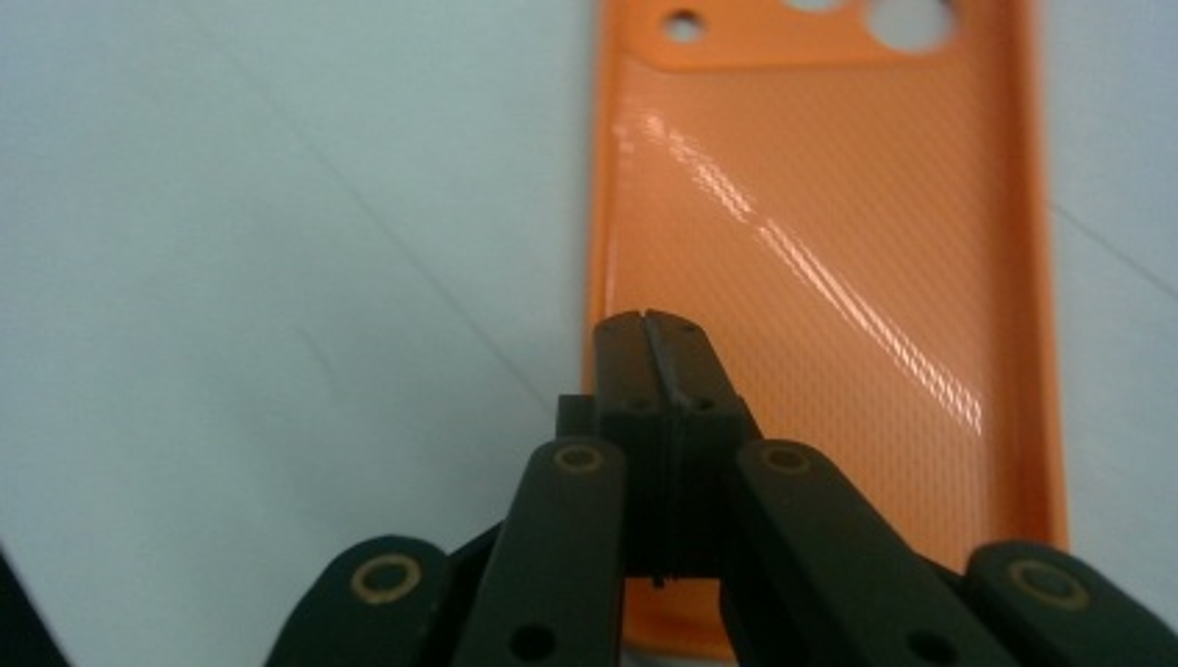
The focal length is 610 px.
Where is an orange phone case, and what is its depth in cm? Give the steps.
Location: (820, 179)
Endpoints: (590, 283), (1046, 283)
Span in pixels = 1046 - 590 = 456 px
Actual span ≈ 8.2 cm
Depth = focal length * actual span / span in pixels = 610 * 8.2 / 456 = 11.0 cm
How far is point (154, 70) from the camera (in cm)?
14.9
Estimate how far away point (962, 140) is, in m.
0.112
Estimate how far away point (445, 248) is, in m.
0.127
